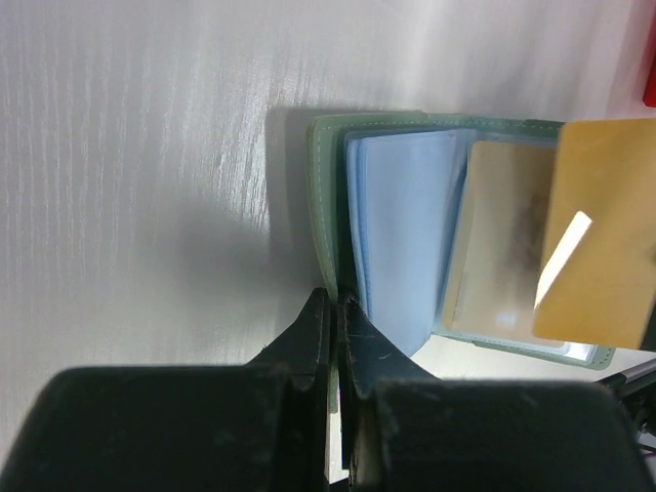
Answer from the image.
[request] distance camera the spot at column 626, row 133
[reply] around 0.114 m
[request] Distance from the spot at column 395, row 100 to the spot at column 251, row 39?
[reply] around 0.054 m
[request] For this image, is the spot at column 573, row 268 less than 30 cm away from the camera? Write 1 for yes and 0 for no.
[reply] 1
